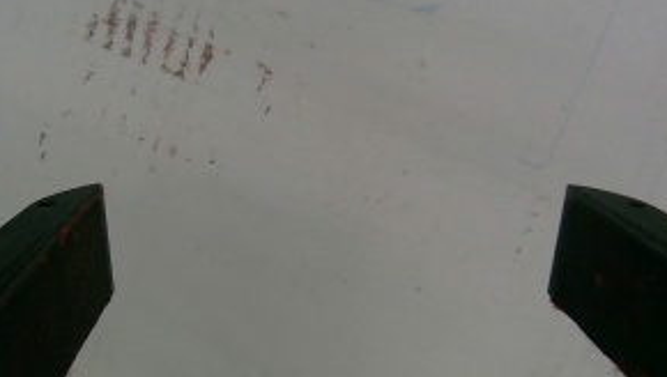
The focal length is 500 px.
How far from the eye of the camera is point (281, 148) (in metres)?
0.301

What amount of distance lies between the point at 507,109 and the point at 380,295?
5.24 inches

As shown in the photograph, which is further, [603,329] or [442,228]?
[442,228]

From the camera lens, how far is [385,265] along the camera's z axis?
0.310 m

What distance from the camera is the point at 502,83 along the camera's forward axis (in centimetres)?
29.9

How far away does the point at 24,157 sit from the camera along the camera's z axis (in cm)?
29.7

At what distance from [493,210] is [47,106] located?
28.0 cm

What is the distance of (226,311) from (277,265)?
0.044 m

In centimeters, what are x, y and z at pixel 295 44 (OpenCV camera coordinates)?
(-2.3, -8.5, 29.4)

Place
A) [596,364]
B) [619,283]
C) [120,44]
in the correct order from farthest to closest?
[596,364] → [120,44] → [619,283]

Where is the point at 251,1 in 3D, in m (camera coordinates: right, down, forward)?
(-0.049, -0.111, 0.291)

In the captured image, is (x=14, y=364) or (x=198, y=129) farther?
(x=198, y=129)

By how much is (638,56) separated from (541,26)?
0.057 m

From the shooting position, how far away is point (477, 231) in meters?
0.308

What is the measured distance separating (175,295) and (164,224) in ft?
0.151

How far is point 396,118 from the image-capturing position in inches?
11.82

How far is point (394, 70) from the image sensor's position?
297 millimetres

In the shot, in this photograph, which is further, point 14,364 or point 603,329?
point 603,329

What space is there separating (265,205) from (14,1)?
20.1cm

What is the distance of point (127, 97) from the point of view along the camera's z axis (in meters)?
0.295

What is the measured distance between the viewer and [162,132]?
29.8 cm

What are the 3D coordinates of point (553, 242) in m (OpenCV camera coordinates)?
(0.128, 0.032, 0.310)

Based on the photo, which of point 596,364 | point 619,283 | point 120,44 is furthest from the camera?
point 596,364
